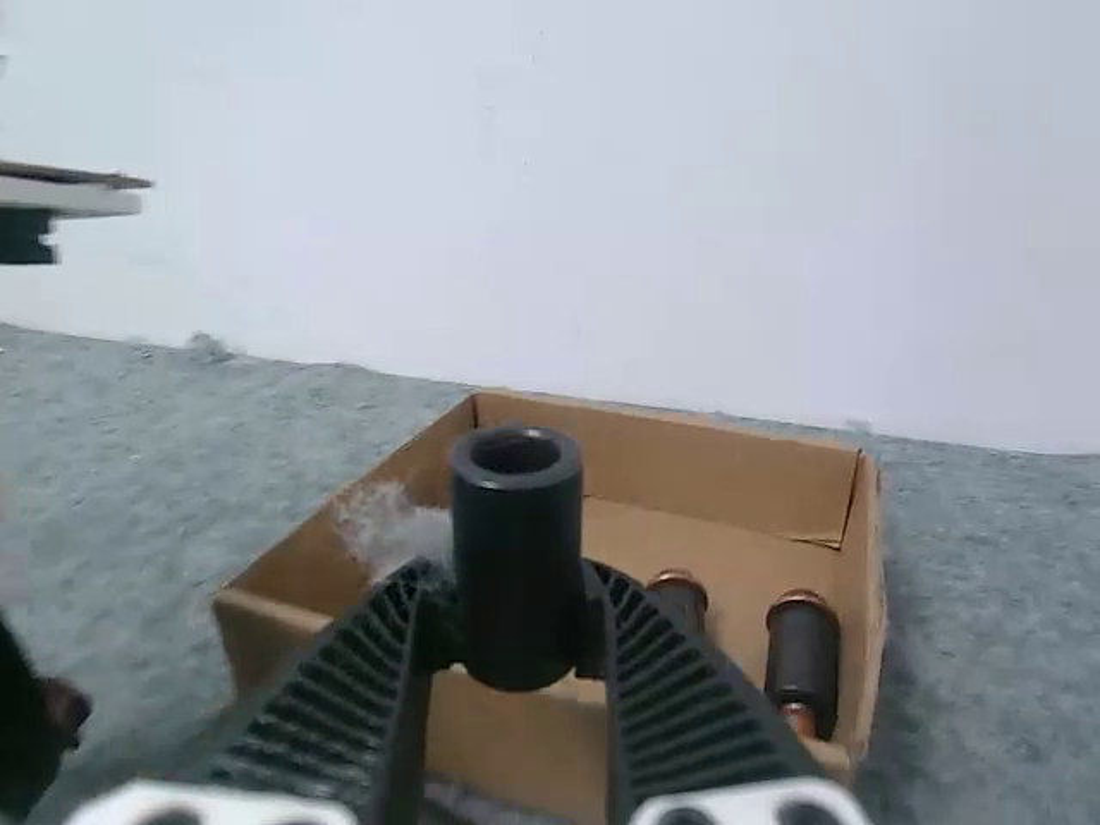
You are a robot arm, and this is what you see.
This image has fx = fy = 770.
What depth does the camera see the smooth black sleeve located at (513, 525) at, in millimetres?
105 millimeters
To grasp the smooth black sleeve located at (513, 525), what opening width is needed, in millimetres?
18 millimeters
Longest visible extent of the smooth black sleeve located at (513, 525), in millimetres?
39 millimeters
